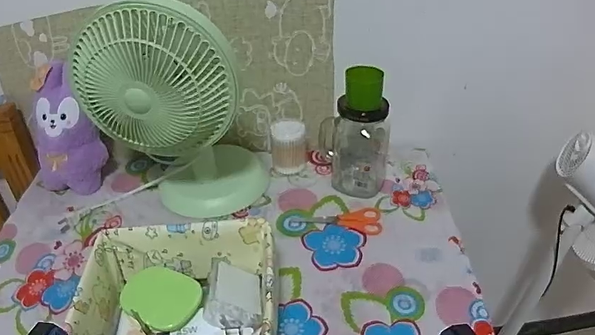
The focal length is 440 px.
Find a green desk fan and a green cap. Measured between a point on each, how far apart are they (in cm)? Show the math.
Green desk fan: pixel (154, 76), depth ≈ 46.2 cm
Green cap: pixel (363, 80), depth ≈ 54.7 cm
Gap across the image ≈ 25.5 cm
Depth gap = 54.7 - 46.2 = 8.5 cm
Straight-line distance = √(gap across the image² + depth gap²) = √(25.5² + 8.5²) = 26.9 cm
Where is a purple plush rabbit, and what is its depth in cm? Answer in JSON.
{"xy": [70, 150], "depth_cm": 68.0}
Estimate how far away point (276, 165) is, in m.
0.726
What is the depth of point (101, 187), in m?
0.735
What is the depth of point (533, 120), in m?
0.704
